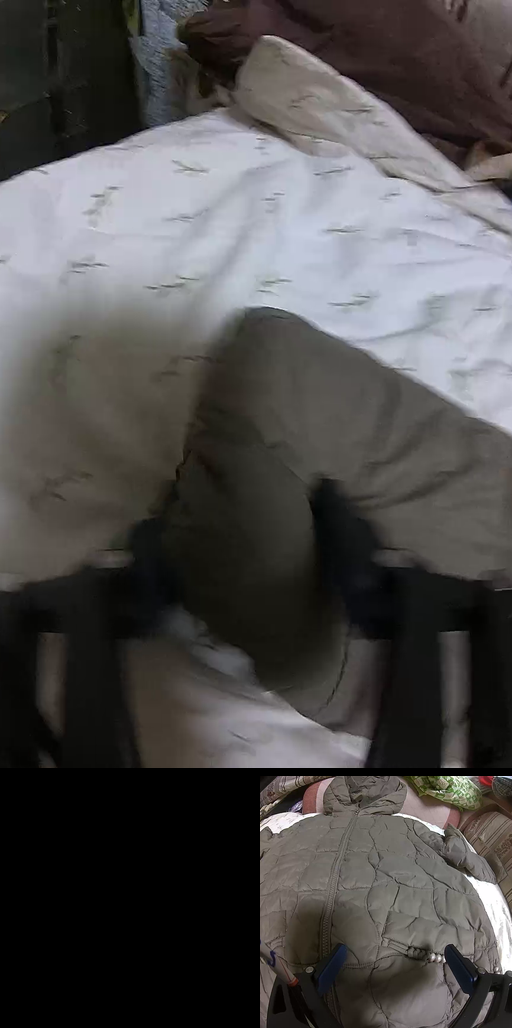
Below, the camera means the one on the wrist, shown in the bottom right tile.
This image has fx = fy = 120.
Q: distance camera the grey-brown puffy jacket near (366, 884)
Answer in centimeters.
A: 16.7
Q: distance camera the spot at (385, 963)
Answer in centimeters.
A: 11.3
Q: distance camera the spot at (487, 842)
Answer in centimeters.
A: 36.3
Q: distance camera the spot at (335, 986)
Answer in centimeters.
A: 8.9
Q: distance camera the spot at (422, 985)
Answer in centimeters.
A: 10.4
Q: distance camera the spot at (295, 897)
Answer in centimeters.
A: 13.3
